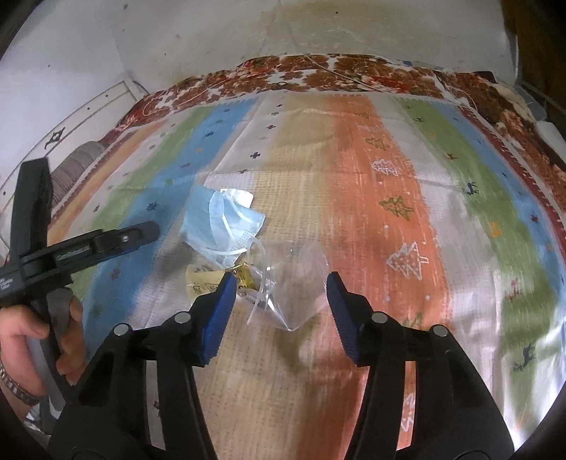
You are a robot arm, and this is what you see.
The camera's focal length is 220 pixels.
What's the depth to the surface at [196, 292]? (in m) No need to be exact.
0.18 m.
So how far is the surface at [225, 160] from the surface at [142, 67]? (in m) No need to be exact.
1.22 m.
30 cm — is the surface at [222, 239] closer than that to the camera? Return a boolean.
True
